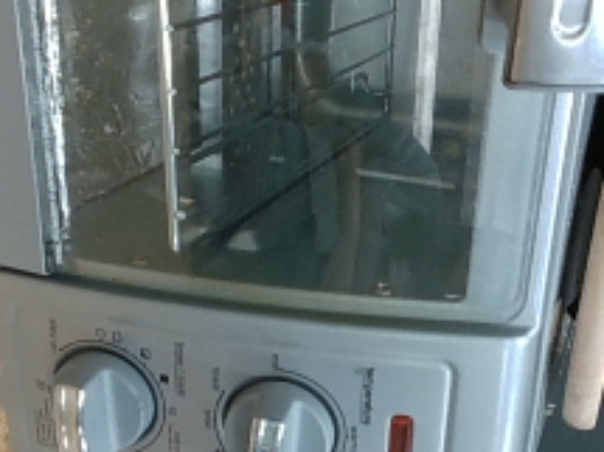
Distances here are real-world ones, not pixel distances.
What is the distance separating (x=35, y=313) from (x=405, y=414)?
12.7cm

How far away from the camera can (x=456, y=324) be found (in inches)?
10.12

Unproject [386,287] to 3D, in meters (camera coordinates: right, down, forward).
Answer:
(0.026, 0.019, 0.263)

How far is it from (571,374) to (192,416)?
12.5 centimetres

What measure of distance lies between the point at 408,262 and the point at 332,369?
41 millimetres

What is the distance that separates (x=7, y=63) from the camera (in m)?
0.26

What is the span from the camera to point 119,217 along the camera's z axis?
0.29 m

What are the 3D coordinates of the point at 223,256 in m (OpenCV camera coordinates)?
(-0.026, 0.010, 0.282)

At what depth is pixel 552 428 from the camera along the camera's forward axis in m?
0.61

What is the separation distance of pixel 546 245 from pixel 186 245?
0.378 ft

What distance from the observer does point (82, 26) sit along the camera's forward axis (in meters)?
0.28

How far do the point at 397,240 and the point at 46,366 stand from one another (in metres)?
0.13

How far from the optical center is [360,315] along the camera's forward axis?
26.1 centimetres

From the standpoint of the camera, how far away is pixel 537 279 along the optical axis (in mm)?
251

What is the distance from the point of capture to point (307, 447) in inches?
10.46

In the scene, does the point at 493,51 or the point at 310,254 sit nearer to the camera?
the point at 493,51

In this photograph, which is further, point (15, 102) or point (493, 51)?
point (15, 102)

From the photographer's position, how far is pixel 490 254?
250mm

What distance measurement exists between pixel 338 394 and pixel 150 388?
0.06 m

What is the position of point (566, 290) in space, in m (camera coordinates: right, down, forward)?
(0.086, 0.021, 0.279)

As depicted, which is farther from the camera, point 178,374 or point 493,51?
point 178,374
